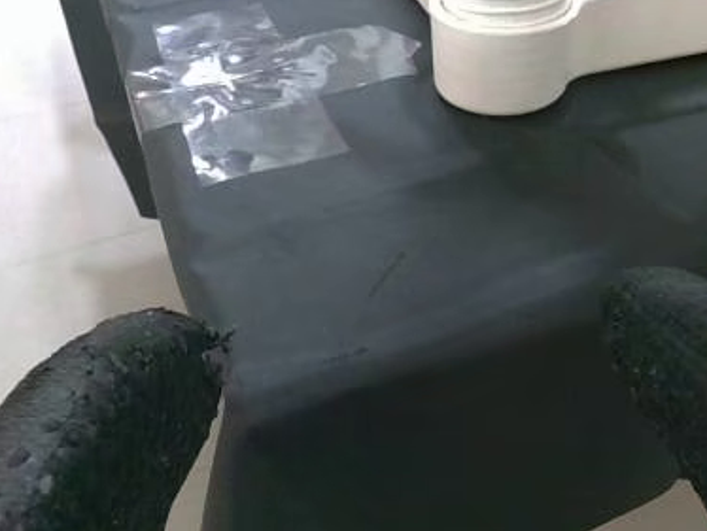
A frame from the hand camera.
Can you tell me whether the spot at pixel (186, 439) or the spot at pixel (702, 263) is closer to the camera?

The spot at pixel (186, 439).

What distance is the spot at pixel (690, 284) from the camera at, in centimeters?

About 9.0 cm.

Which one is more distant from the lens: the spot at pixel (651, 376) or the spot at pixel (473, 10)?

The spot at pixel (473, 10).

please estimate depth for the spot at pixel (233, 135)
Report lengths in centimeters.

About 28.2 cm.

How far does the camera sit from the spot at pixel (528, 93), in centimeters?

About 26.9 cm.

